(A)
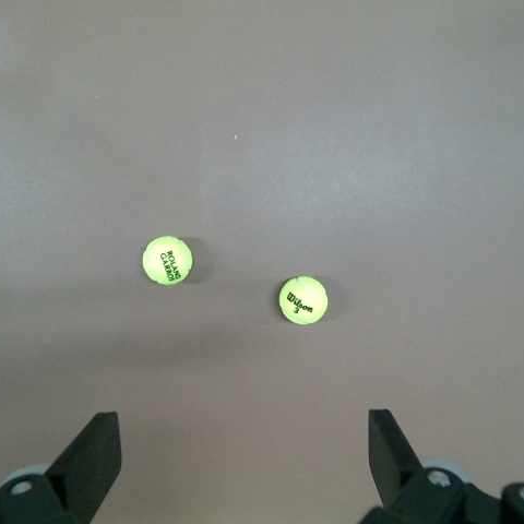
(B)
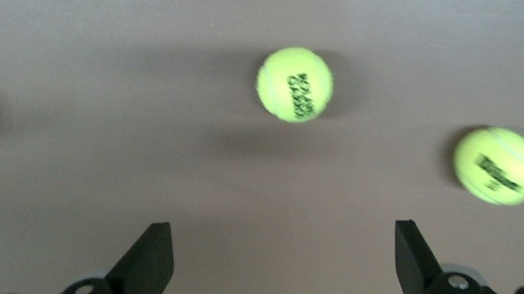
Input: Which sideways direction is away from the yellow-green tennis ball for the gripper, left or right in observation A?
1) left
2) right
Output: 2
